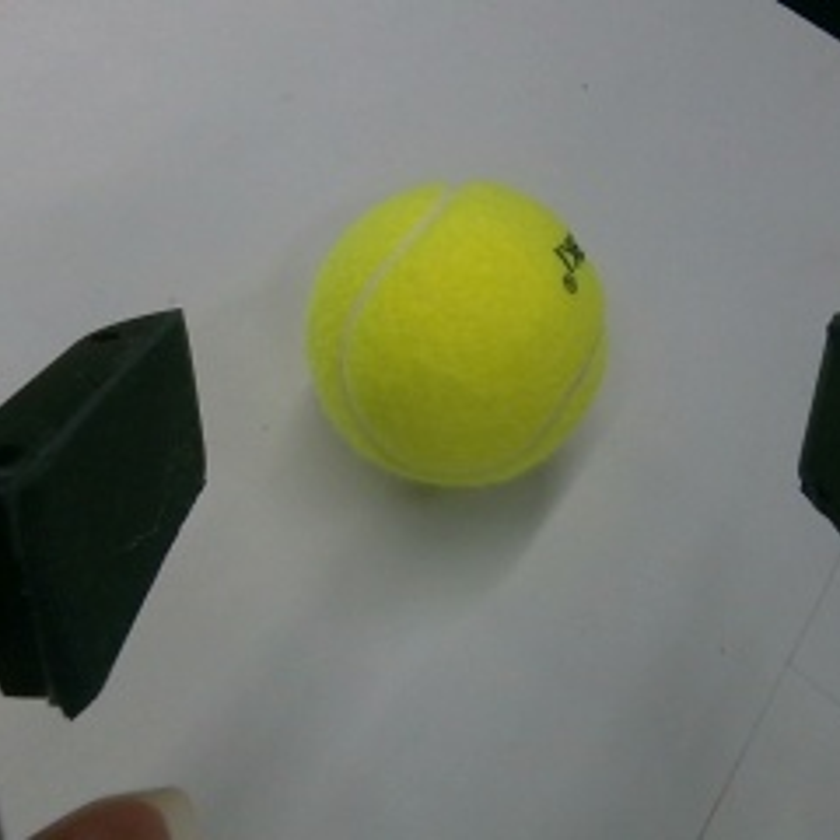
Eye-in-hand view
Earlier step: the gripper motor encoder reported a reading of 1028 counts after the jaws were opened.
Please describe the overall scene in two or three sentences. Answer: A bright yellow tennis ball with a pale curved seam and partial black lettering rests on a plain, light-coloured surface. Dark gripper jaws are visible at the left and right edges of the view. Part of a fingertip with its nail appears at the lower left.
How much jaw opening does the ball at pixel (460, 334) require? Answer: approximately 6.1 cm
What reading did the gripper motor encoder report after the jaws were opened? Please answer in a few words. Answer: 1028 counts
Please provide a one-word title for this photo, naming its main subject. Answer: Ball
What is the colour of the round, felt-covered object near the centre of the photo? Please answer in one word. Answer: Yellow
